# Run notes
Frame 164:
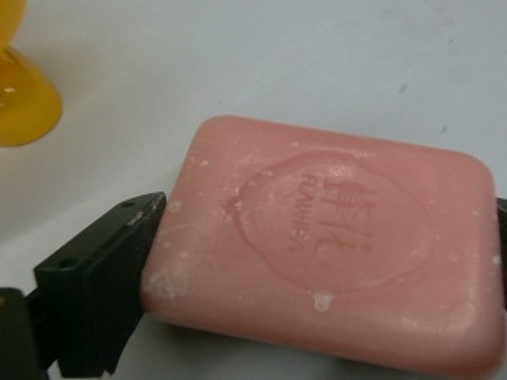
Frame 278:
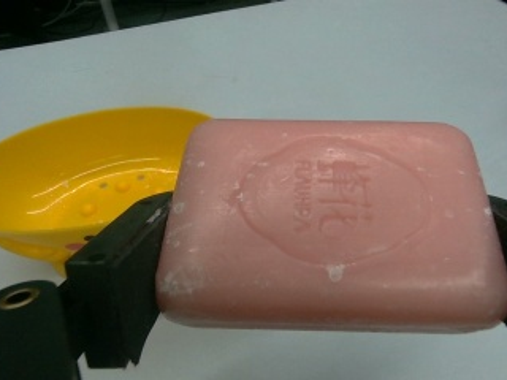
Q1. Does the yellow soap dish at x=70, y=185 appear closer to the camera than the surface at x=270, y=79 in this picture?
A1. yep

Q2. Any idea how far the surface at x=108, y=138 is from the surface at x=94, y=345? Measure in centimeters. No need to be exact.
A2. approximately 15 centimetres

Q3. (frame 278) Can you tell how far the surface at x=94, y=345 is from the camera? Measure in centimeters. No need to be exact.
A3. approximately 7 centimetres

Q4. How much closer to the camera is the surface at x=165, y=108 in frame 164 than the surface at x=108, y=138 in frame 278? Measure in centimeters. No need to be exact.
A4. 7 centimetres

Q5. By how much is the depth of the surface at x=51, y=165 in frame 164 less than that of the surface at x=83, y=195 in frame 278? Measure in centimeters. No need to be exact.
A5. 8 centimetres

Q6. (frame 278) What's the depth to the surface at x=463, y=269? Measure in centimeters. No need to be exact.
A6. approximately 6 centimetres

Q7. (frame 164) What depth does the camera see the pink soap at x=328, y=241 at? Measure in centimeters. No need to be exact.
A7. approximately 7 centimetres

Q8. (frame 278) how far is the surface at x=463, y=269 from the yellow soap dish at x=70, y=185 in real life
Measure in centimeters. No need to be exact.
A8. approximately 19 centimetres

